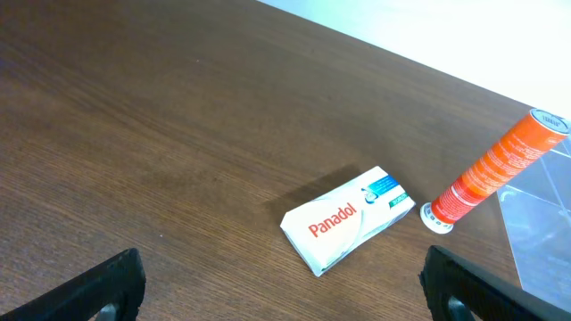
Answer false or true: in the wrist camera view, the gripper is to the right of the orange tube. false
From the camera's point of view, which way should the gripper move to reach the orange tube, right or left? right
